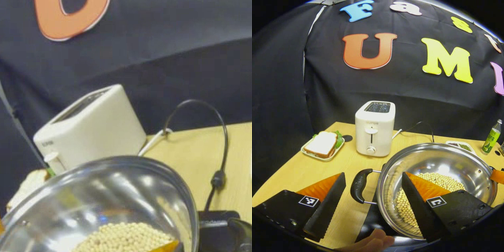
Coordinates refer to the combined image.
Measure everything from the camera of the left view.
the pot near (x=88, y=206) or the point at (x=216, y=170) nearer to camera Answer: The pot near (x=88, y=206)
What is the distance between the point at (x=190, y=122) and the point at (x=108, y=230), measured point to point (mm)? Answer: 474 millimetres
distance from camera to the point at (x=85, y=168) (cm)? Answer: 32.8 centimetres
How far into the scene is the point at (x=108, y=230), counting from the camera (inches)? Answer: 11.4 inches
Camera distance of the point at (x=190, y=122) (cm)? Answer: 69.0 centimetres
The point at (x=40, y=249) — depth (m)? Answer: 0.291 metres
